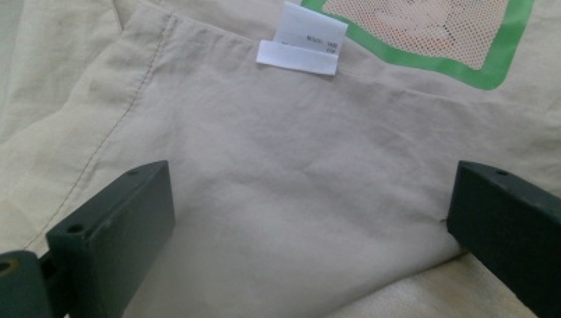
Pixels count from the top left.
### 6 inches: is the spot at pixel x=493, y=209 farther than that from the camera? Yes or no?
No

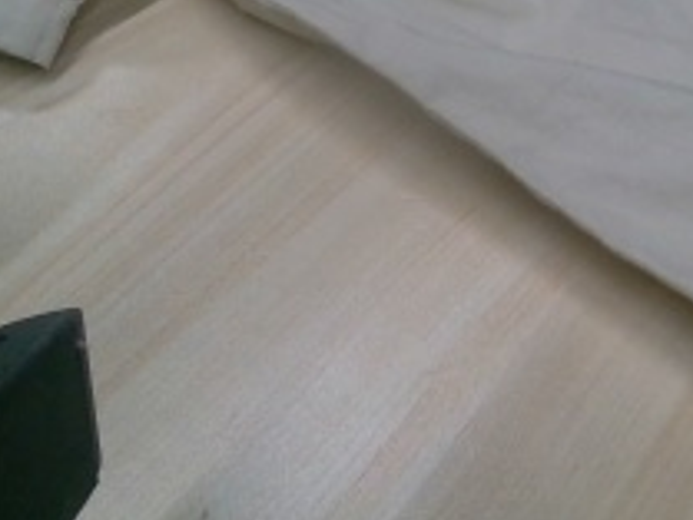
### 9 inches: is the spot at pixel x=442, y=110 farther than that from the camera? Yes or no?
No

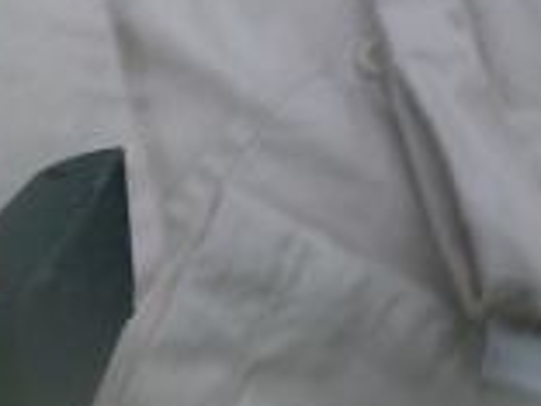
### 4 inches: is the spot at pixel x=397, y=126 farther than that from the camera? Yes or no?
Yes

